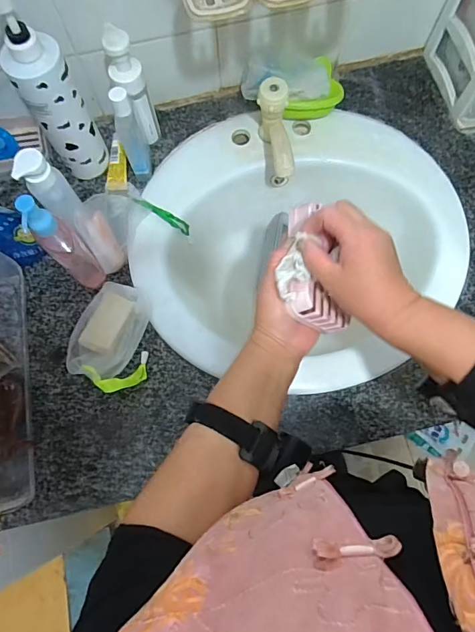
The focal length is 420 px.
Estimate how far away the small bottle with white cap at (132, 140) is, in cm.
59.2
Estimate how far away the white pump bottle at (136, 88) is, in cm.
58.9
